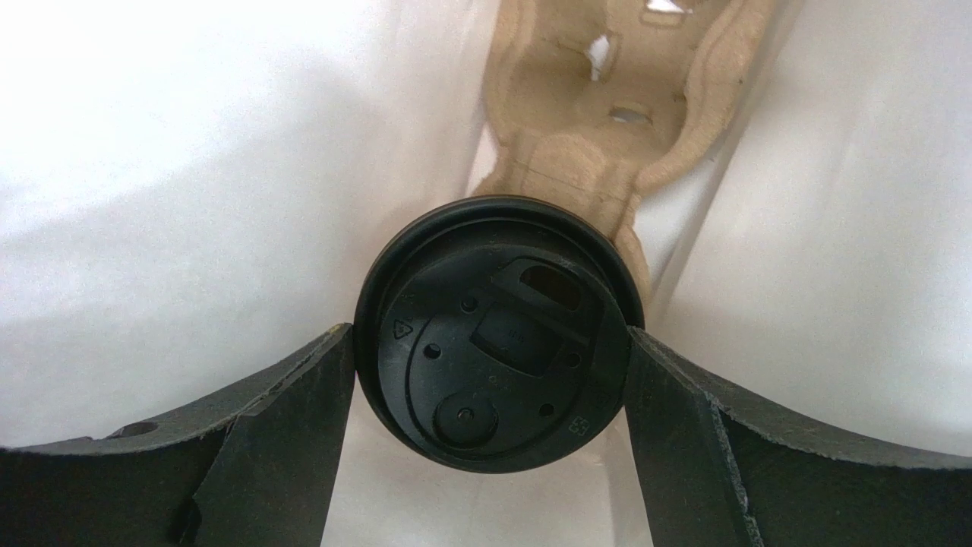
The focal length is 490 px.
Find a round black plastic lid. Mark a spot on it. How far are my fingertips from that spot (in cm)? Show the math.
Where the fingertips would meet: at (490, 341), depth ≈ 14.9 cm
Round black plastic lid: at (501, 305), depth ≈ 13.4 cm
Forward = object depth - fingertip depth = 13.4 - 14.9 = -1.5 cm
Right of the fingertips ≈ 0.3 cm
Down from the fingertips ≈ -1.2 cm
Straight-line distance = sqrt(forward^2 + right^2 + down^2) = sqrt((-1.5)^2 + 0.3^2 + (-1.2)^2) = 1.9 cm
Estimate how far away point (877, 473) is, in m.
0.050
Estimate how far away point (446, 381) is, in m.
0.139
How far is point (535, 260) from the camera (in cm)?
13.0
